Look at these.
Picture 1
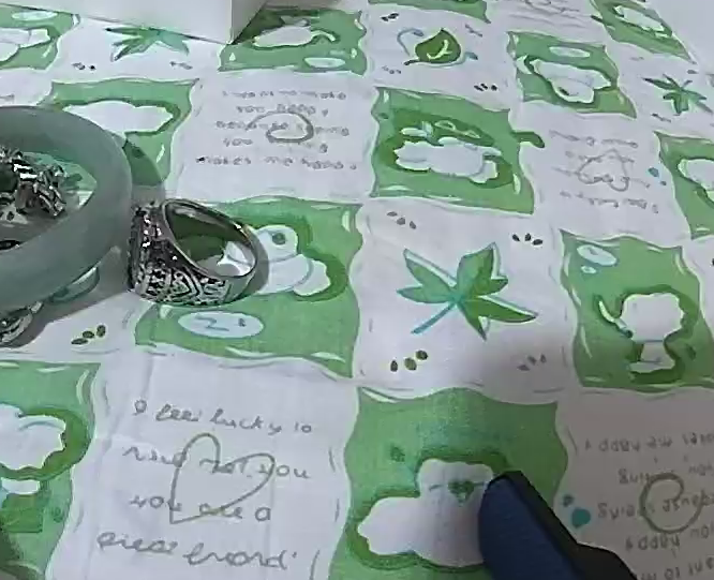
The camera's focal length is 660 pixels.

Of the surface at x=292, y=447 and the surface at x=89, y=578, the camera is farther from the surface at x=292, y=447.
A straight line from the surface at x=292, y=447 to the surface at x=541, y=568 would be 5.1 cm long.
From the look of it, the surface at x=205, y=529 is 10.6 cm from the camera.
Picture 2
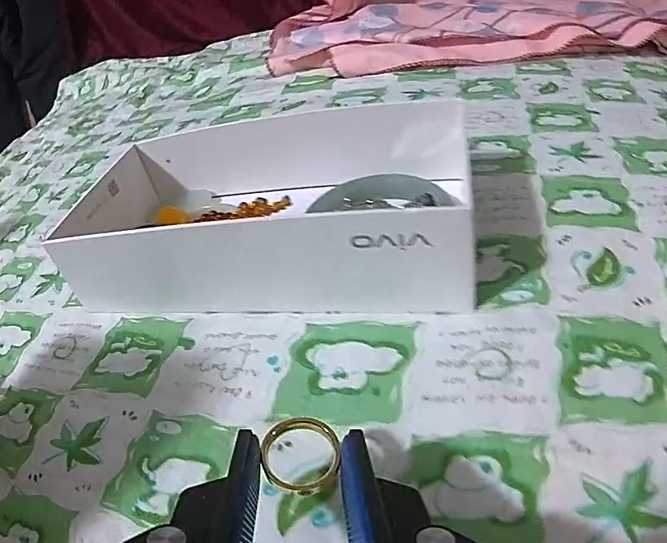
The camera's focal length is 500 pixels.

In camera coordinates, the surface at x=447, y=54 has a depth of 36.9 cm.
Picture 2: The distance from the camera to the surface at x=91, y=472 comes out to 15.2 cm.
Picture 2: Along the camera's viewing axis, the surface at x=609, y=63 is 34.1 cm out.
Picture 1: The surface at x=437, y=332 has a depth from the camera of 13.9 cm.
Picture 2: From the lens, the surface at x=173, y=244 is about 18.4 cm away.
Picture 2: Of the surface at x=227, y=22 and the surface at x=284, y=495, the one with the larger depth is the surface at x=227, y=22.
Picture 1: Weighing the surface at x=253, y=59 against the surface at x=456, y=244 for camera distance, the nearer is the surface at x=456, y=244.
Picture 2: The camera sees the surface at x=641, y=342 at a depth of 14.7 cm.
